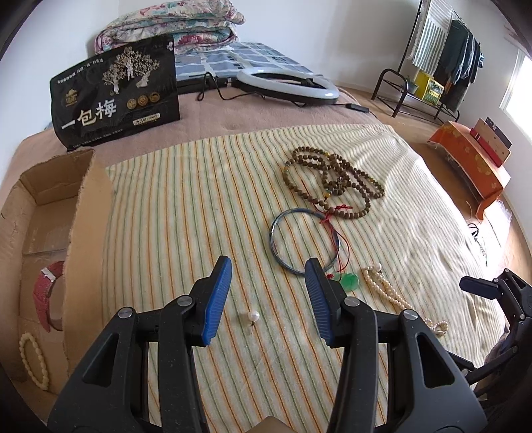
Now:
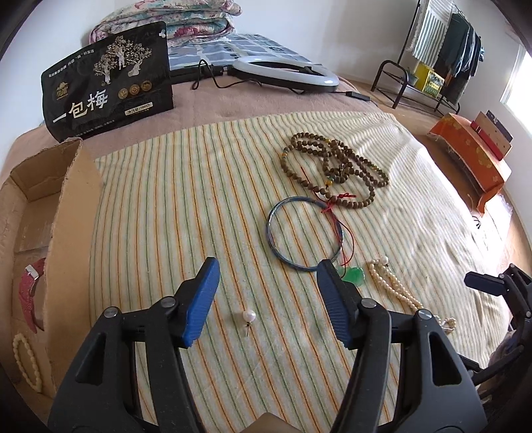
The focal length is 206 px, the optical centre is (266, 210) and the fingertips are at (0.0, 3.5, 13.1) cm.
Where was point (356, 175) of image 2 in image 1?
[353, 187]
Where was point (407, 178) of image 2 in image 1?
[403, 189]
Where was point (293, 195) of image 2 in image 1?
[294, 206]
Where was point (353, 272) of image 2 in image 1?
[348, 278]
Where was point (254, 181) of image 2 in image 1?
[258, 193]
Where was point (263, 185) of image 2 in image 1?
[266, 197]
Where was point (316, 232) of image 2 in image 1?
[314, 241]
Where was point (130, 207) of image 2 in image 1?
[141, 215]
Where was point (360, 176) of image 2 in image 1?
[357, 188]
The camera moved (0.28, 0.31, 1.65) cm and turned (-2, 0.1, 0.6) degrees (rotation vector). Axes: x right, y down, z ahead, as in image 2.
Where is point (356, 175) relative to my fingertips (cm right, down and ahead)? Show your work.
Match in image 1: (353, 187)
Lens distortion: small
Without the rotation = (353, 187) rotated by (2, -0.1, -0.6) degrees = (353, 179)
Disparity in y = 179 - 175 = 4 px, too small to triangulate
Depth by eye ≈ 20.7 cm
Right of the camera ≈ 9.9 cm
Down from the camera ≈ -3.8 cm
From the fingertips = (right, down, depth) - fingertips = (9.9, -3.8, 20.7) - (0.0, 3.5, 13.1) = (9.9, -7.3, 7.6) cm
Between the fingers? no
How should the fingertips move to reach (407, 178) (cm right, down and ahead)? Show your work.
Match in image 1: (403, 189)
Lens distortion: too large to triangulate
Depth by eye ≈ 24.6 cm
Right of the camera ≈ 20.7 cm
Down from the camera ≈ -4.6 cm
From the fingertips = (right, down, depth) - fingertips = (20.7, -4.6, 24.6) - (0.0, 3.5, 13.1) = (20.7, -8.1, 11.5) cm
Between the fingers? no
